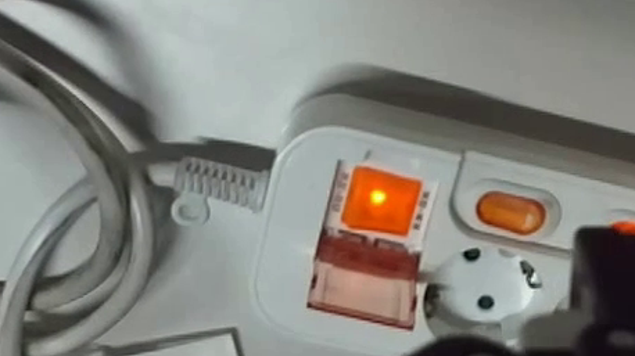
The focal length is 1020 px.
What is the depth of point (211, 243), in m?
0.35
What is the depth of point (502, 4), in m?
0.33
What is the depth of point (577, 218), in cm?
32.0
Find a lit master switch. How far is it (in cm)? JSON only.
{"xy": [381, 200], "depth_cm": 31.3}
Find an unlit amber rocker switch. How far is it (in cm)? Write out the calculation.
Location: (510, 212)
Opposite edges: (474, 206), (545, 220)
Span in pixels = sqrt((545 - 474)**2 + (220 - 206)**2) = 72 px
True span ~ 2.3 cm
Depth = focal length * true span / span in pixels = 1020 * 2.3 / 72 = 32.6 cm
